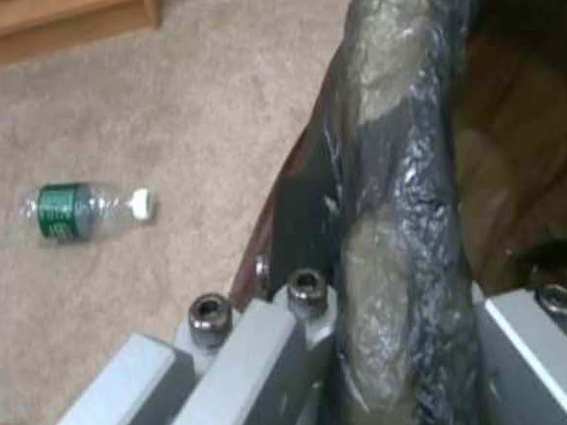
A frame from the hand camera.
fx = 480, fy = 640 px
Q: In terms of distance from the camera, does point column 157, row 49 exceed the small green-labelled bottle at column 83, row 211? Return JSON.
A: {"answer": true}
